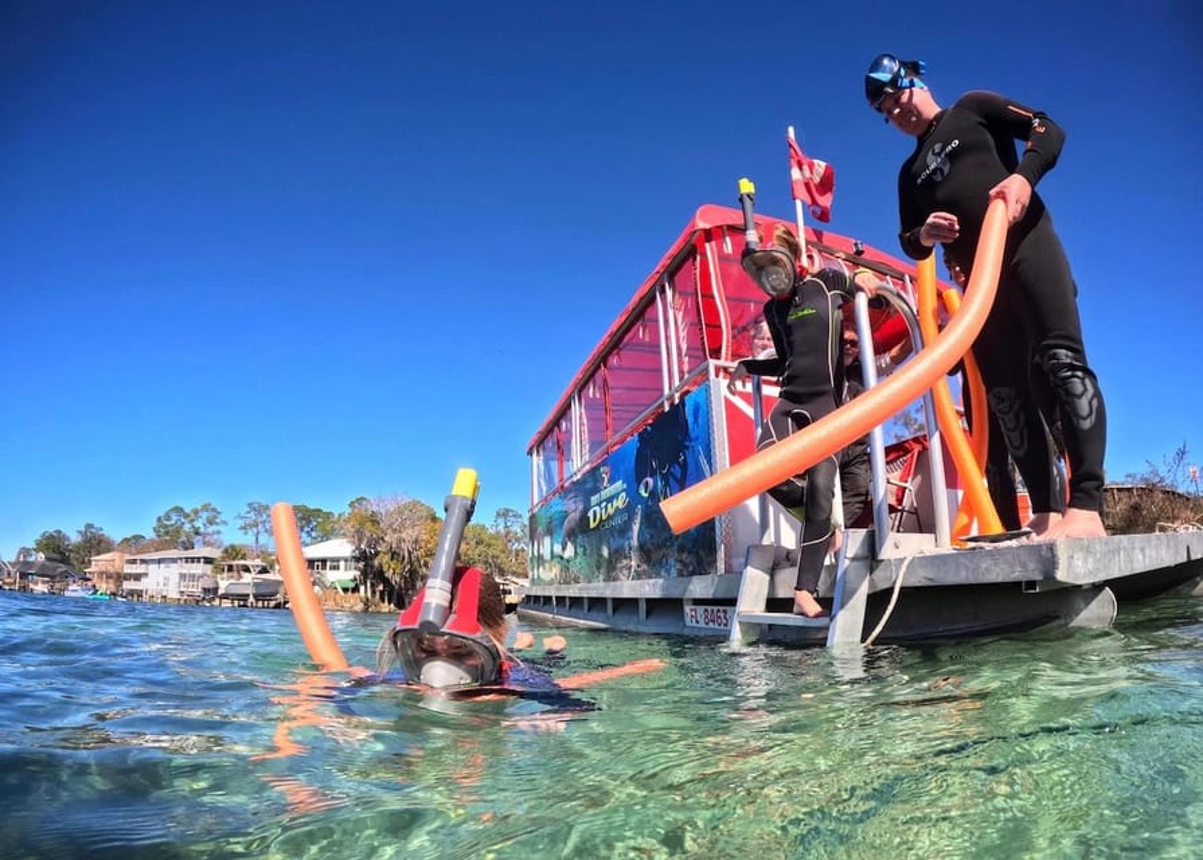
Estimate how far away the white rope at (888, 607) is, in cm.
290.8
